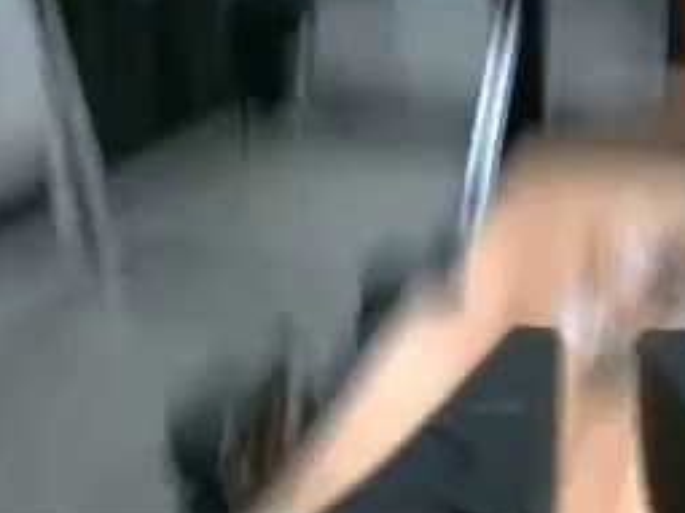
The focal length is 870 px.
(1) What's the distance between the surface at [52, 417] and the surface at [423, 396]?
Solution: ~141.1 cm.
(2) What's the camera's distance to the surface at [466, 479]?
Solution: ~6.6 cm.
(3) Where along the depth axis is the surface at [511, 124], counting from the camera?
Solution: ~66.6 cm.
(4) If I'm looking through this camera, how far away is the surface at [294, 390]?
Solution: ~41.1 cm.
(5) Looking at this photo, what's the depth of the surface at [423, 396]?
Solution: ~42.9 cm.
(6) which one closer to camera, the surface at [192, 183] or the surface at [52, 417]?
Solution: The surface at [52, 417].
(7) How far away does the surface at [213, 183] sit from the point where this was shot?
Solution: ~243.5 cm.
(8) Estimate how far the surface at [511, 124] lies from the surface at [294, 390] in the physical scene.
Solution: ~33.8 cm.
